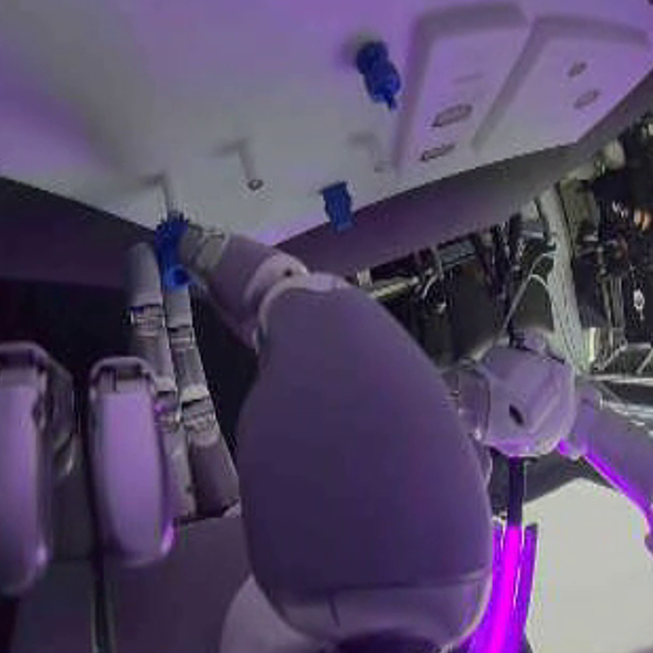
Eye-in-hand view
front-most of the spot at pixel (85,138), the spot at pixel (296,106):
the spot at pixel (85,138)
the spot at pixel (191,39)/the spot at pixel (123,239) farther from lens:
the spot at pixel (123,239)
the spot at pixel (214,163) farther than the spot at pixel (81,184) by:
40 mm
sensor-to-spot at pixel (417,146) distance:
169 mm
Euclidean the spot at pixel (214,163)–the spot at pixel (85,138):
66 mm
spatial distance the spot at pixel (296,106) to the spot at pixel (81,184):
103 mm
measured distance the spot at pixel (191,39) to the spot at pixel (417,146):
143 mm
